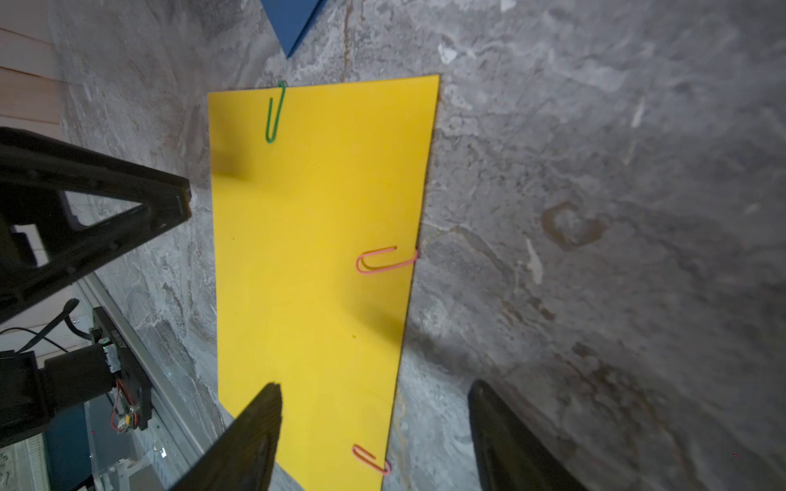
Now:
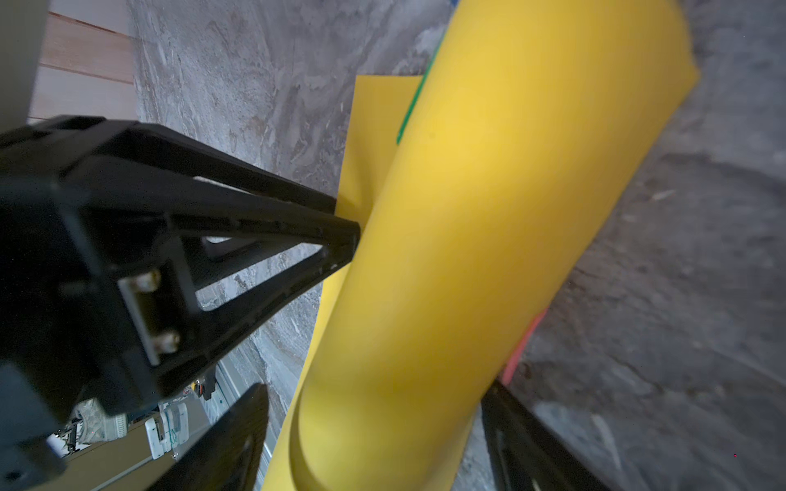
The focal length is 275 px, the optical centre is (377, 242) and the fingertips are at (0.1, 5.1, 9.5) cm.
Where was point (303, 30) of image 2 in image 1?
[198, 63]
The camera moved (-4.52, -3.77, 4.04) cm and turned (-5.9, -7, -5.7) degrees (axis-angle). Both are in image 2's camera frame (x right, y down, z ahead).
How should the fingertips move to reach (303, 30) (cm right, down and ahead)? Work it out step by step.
In image 1: (198, 63)
Lens distortion: small
With the camera's turn undone = (198, 63) rotated by (5.9, 7, 5.7) degrees = (251, 18)
Parallax in x = 251 - 303 = -52 px
Pixels from centre = 251 - 377 = -126 px
Depth = (focal length * move right - pixels from centre * move ahead) / parallax = (275 * (-4.52) - (-126) * 4.04) / (-52) = (-1243 - (-509.04)) / (-52) = -733.96 / (-52) = 14.1 cm
Right of the camera ~ -3.8 cm
Down from the camera ~ -10.2 cm
Offset = (right, down, depth) - fingertips = (-3.8, -10.2, 14.1) - (0.1, 5.1, 9.5) = (-3.9, -15.3, 4.6) cm
Between the fingers? no
